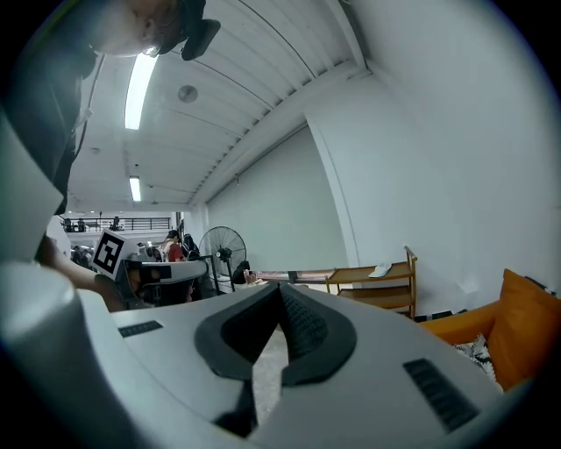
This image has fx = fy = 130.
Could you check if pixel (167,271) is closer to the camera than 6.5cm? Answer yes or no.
no
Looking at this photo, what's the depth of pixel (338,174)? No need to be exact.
The distance from the camera to pixel (338,174) is 121cm.
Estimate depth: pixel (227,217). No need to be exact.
Pixel (227,217) has a depth from the camera of 282cm.
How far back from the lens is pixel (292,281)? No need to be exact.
Pixel (292,281) is at a depth of 185cm.
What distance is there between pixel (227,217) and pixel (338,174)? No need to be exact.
The 3D distance between pixel (227,217) and pixel (338,174) comes to 242cm.
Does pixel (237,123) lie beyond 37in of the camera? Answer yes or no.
yes
